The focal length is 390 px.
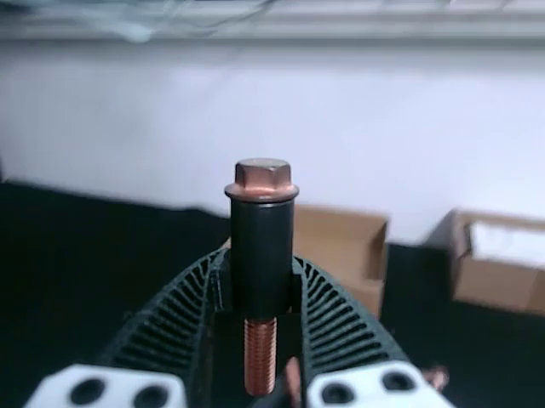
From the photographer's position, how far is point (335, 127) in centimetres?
56.0

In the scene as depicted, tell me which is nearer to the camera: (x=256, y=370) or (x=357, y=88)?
(x=256, y=370)

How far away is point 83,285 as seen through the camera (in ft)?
1.624

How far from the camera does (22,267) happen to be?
0.537m

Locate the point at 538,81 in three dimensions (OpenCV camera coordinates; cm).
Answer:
(32.0, -14.0, 45.7)

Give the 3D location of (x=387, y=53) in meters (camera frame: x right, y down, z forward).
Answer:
(0.153, -0.188, 0.500)

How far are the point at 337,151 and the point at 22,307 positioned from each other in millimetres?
453

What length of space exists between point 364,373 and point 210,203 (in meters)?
0.622

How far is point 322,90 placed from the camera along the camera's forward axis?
0.547 metres

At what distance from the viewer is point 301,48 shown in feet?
1.751

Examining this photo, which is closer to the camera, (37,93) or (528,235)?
(528,235)

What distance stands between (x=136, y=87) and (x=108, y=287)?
0.340 metres

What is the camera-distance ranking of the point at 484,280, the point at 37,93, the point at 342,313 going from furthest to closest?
1. the point at 37,93
2. the point at 484,280
3. the point at 342,313

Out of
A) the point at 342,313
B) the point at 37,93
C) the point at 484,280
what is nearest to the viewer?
the point at 342,313

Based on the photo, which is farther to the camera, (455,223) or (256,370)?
(455,223)

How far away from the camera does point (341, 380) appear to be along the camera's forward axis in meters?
0.075

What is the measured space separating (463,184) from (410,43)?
0.200 metres

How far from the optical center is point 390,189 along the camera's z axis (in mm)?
567

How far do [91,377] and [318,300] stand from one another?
0.057 meters

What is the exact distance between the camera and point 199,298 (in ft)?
0.342

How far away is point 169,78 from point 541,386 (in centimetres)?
60.8

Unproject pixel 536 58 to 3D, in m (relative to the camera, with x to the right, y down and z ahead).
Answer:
(0.312, -0.164, 0.450)

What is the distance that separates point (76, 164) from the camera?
762 millimetres
